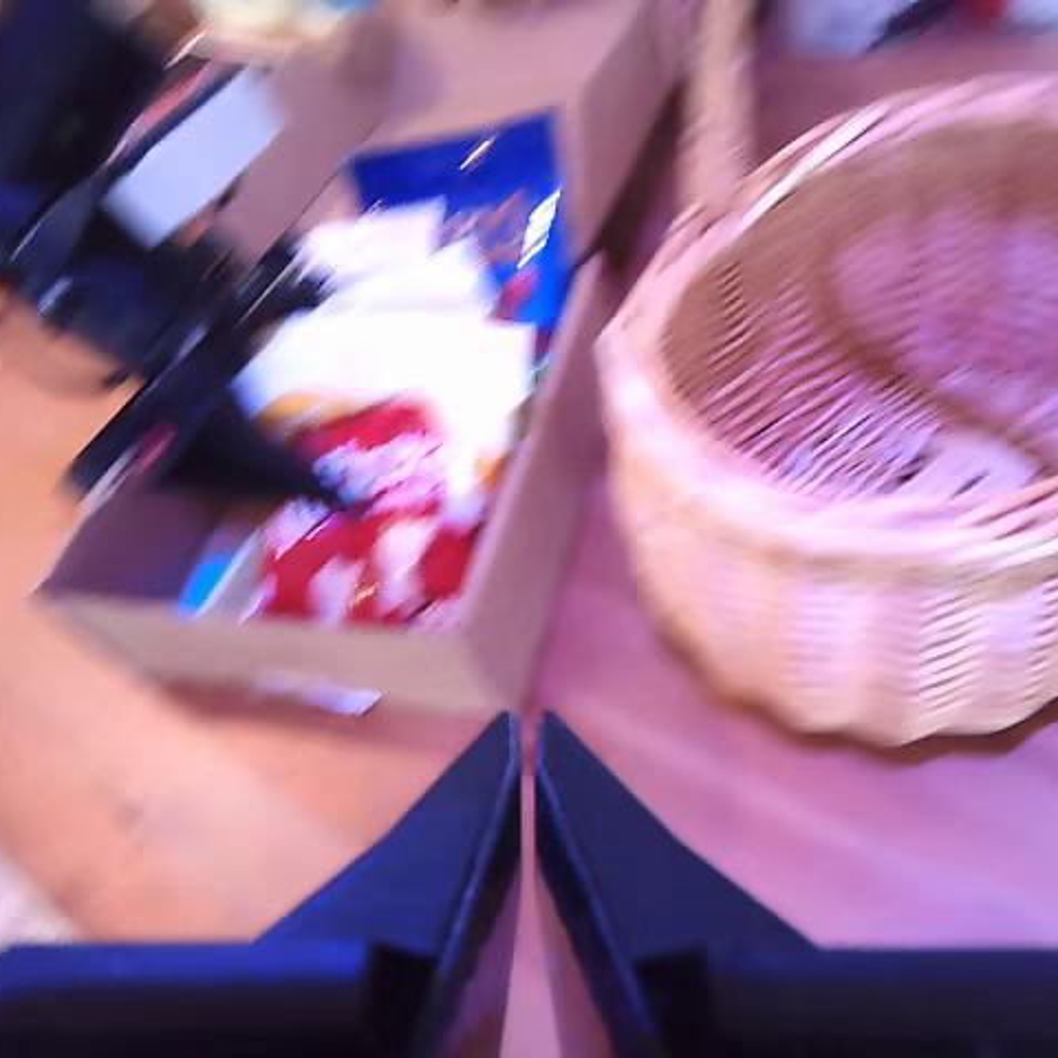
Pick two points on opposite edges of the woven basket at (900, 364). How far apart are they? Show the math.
True span ≈ 22.6 cm
Opposite edges: (900, 98), (900, 741)
Apparent span = 741 − 98 = 643 px
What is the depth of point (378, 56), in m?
0.641
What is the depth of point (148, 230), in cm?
35.0
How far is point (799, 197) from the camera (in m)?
0.363
